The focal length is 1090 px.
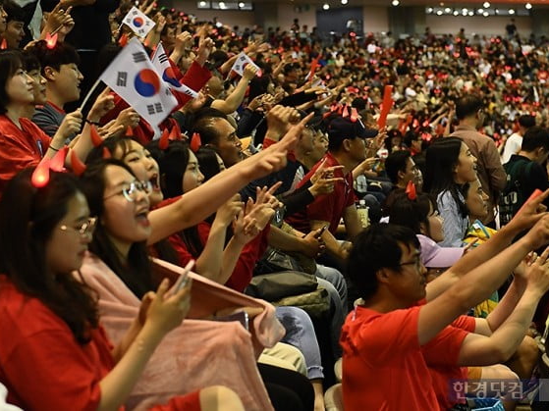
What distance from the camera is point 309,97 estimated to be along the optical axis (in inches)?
273

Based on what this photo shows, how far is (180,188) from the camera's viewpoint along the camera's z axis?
379 centimetres

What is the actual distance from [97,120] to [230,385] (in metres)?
1.58

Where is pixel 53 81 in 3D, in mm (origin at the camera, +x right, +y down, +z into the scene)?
(-1008, -565, 4964)

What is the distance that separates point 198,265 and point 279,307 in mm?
971

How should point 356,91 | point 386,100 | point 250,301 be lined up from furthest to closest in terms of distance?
point 356,91, point 386,100, point 250,301

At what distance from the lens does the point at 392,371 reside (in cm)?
313

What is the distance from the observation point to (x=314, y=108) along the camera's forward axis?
7.34 meters

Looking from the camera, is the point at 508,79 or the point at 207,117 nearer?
the point at 207,117

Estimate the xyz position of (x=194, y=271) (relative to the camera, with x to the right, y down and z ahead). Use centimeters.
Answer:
(-25, 21, 345)

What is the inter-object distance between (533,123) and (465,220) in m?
3.82

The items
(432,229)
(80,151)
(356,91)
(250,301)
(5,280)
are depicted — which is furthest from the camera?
(356,91)

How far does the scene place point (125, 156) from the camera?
3096 millimetres

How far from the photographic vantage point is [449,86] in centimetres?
2125

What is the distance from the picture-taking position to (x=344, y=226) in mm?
6180

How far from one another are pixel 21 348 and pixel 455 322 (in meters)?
1.86

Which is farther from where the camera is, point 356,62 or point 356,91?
point 356,62

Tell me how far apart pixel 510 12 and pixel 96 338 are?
99.5 feet

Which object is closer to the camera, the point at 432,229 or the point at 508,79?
the point at 432,229

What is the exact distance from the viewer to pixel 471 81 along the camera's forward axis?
22.3 meters

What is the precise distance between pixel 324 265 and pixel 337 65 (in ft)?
52.3

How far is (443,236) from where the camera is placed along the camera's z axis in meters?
4.90

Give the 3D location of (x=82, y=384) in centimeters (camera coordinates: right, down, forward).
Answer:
(-40, 38, 229)
